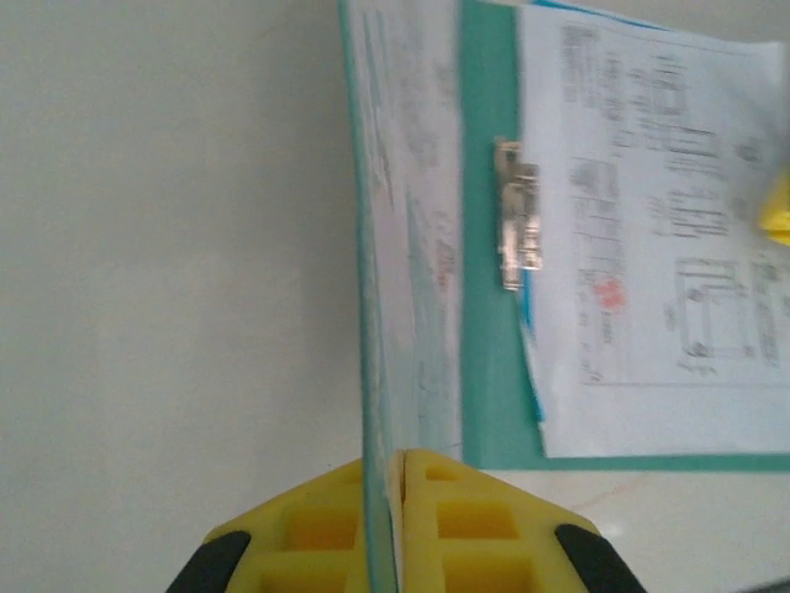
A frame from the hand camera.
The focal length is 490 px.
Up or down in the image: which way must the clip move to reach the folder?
Down.

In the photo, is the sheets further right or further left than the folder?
Right.

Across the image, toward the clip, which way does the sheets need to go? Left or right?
Left.

